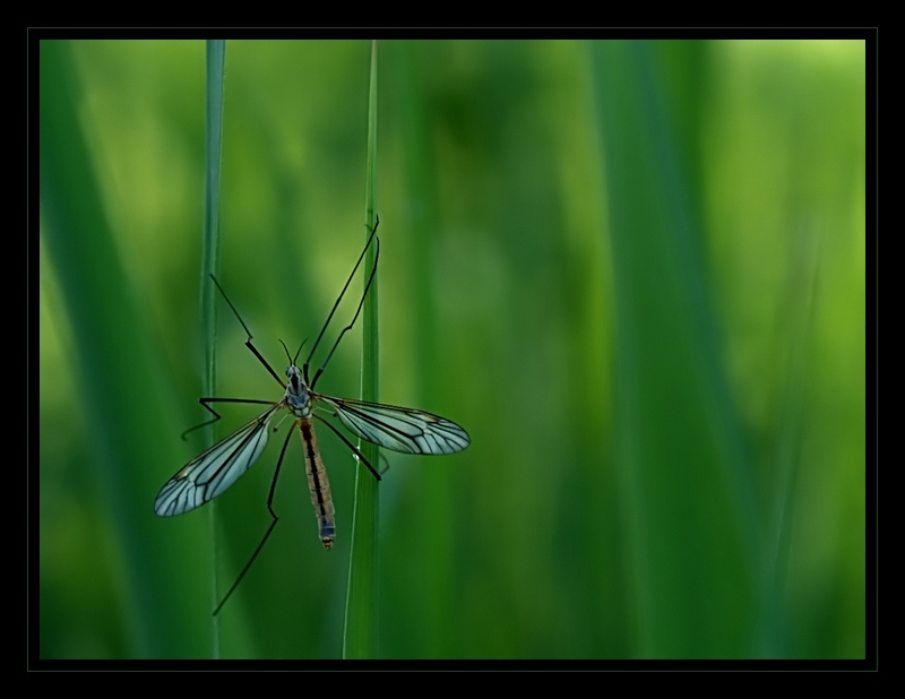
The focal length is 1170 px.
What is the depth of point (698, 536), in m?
0.122
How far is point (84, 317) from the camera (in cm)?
12.0
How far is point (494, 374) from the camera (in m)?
0.156
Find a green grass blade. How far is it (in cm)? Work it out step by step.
Location: (365, 481)
Edge pixels: (361, 657), (375, 42)
Size in pixels = √((375 - 361)² + (657 - 42)²) = 615 px
Real size ≈ 5.8 cm
Distance = focal length · real size / size in pixels = 1170 · 5.8 / 615 = 11.0 cm
